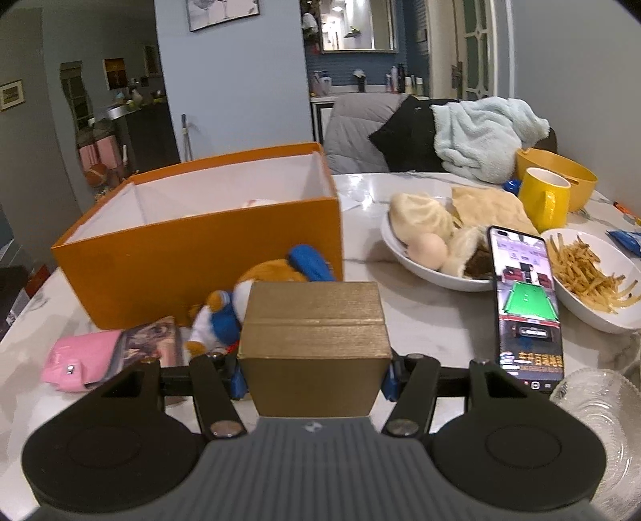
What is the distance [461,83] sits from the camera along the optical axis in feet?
4.751

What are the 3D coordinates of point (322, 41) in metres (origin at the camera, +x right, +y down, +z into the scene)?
(0.032, -1.707, 1.758)

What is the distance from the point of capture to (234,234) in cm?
22.8

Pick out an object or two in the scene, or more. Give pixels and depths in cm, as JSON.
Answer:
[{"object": "orange box", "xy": [200, 256], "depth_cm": 23.6}, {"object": "gold block", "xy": [315, 332], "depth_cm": 10.5}]

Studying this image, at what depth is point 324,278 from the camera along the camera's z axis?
8.21 inches

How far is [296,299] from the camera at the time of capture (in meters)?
0.117

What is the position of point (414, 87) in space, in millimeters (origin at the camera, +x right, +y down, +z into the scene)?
(678, -1292, 1754)

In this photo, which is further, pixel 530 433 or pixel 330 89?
pixel 330 89

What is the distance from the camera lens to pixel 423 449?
0.048 m

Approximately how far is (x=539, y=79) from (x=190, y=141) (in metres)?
1.937

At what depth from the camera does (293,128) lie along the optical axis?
1.749 meters

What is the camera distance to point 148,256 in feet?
0.758

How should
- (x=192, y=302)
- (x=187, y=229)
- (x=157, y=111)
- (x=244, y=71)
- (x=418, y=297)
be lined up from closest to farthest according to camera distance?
(x=187, y=229) → (x=192, y=302) → (x=418, y=297) → (x=244, y=71) → (x=157, y=111)

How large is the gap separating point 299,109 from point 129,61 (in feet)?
8.555

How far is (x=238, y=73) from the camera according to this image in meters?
1.497

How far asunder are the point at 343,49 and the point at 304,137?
87.7 centimetres

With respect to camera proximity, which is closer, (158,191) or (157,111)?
(158,191)

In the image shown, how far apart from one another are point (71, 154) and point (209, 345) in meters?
2.826
